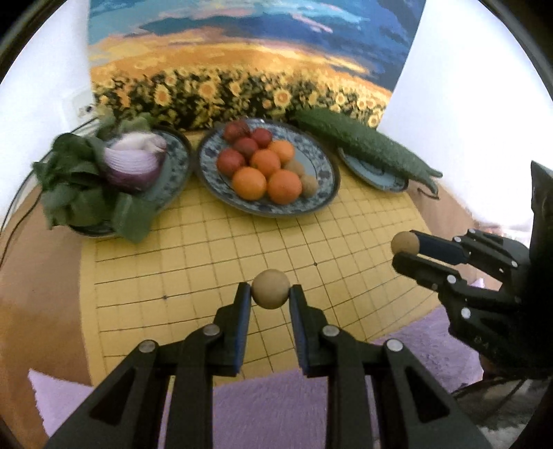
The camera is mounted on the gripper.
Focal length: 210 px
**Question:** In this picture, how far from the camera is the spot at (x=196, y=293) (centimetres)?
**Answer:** I'd estimate 16.8 centimetres.

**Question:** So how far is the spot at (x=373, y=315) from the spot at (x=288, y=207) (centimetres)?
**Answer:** They're about 14.5 centimetres apart.

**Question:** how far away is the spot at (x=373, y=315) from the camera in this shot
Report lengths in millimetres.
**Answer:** 187 millimetres, roughly.

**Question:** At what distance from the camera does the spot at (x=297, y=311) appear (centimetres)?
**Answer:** Approximately 9.5 centimetres.

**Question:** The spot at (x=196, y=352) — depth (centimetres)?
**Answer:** About 6.5 centimetres.

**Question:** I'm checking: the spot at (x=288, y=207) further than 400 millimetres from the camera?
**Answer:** nope

